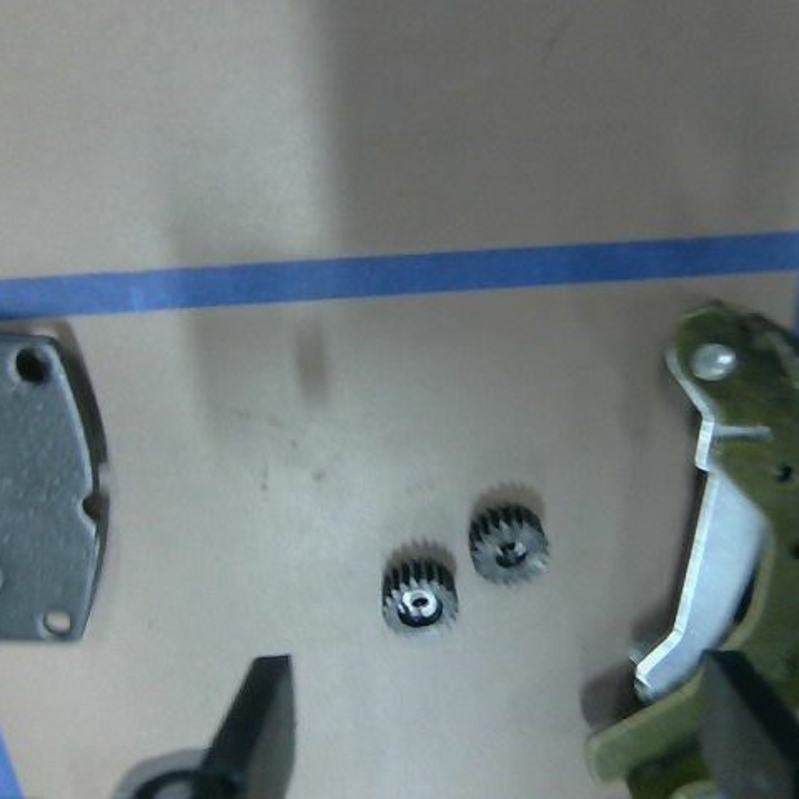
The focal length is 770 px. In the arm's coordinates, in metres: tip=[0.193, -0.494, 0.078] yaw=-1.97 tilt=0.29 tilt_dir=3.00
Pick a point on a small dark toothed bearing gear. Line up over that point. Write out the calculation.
Small dark toothed bearing gear: pixel (508, 541)
Where the gripper would land: (457, 507)
Error right in the image: about 0.014 m
Error up in the image: about -0.007 m
Image right, in the arm's axes = (cos(yaw), sin(yaw)) = (cos(-1.97), sin(-1.97)) = (-0.389, -0.921)
Image up, in the arm's axes = (-sin(yaw), cos(yaw)) = (0.921, -0.389)
Move = error right * image right + error up * image up = 0.014 * (-0.389, -0.921) + (-0.007) * (0.921, -0.389) = (-0.012, -0.010) m
Goal = tip + move = (0.193, -0.494) + (-0.012, -0.010) = (0.181, -0.504) m
Length of the move = sqrt((-0.012)^2 + (-0.010)^2) = 0.016 m
Already lined up (within 0.02 m)? 0.016 < 0.02, so yes
